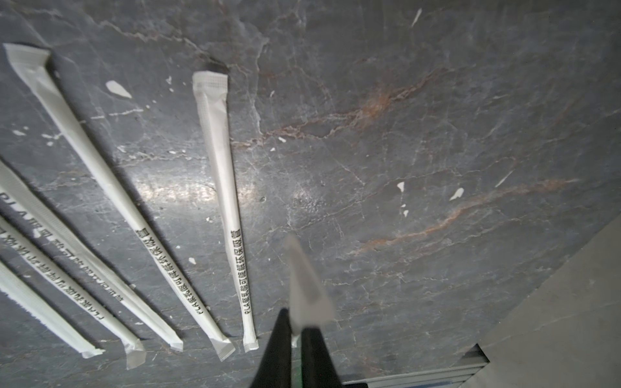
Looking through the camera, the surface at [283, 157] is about 122 mm away.
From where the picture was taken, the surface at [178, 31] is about 86 mm away.
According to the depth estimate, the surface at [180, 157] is 114 mm from the camera.
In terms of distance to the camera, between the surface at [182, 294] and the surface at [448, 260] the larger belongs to the surface at [448, 260].
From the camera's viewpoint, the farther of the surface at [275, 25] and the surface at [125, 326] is the surface at [125, 326].
